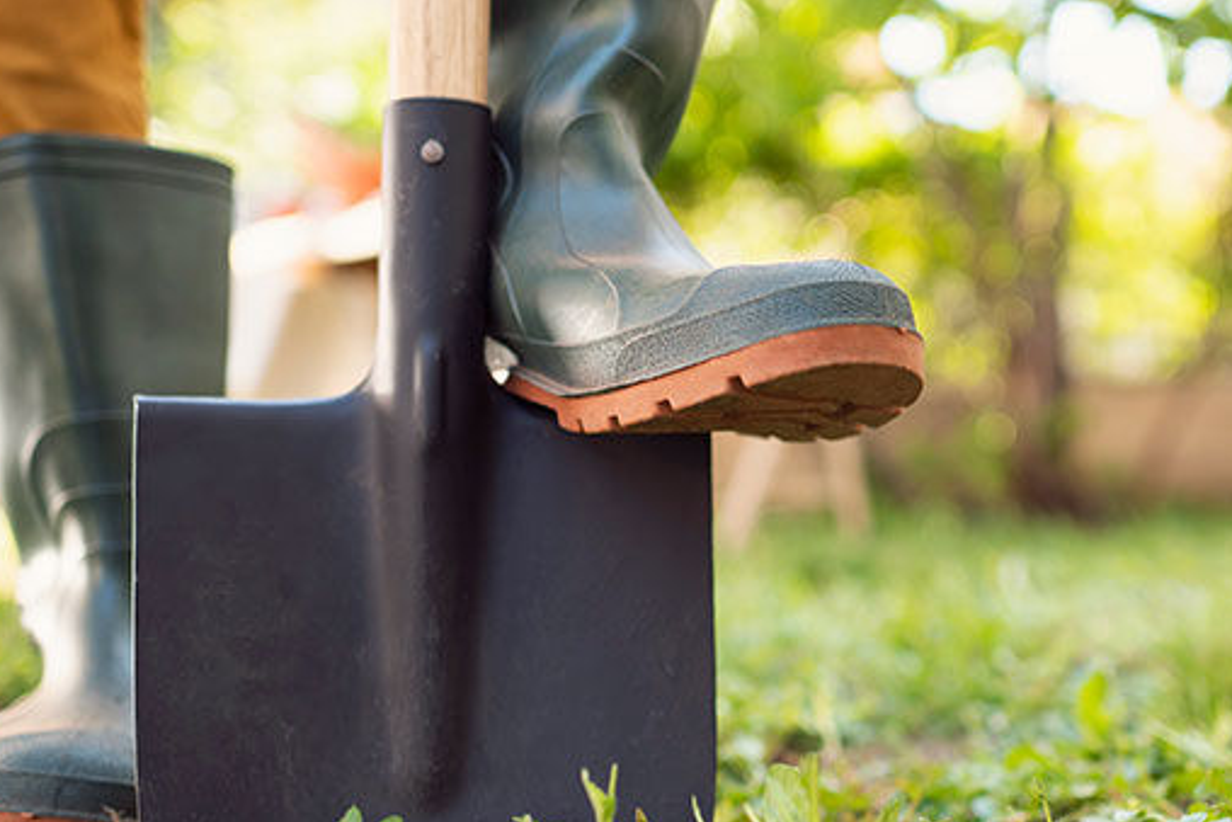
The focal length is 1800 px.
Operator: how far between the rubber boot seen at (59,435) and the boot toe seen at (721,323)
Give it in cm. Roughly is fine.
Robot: 37 centimetres.
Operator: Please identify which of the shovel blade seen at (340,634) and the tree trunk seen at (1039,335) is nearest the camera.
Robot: The shovel blade.
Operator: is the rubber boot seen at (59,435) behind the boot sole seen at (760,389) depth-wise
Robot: Yes.
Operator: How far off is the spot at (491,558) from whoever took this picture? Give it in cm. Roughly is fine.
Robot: 80 centimetres.
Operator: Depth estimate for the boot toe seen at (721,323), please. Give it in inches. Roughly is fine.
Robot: 28 inches.
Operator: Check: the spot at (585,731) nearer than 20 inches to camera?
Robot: No.
